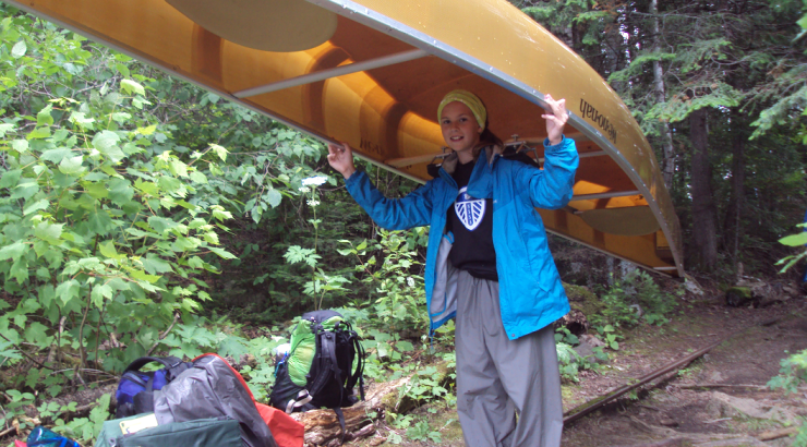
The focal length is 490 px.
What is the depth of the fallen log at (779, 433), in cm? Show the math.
Opposite edges: (756, 438), (797, 429)
Physical span: about 30.1 cm
Span in pixels = sqrt((797 - 756)^2 + (438 - 429)^2) = 42 px
Distance = focal length * physical span / span in pixels = 490 * 30.1 / 42 = 351.2 cm
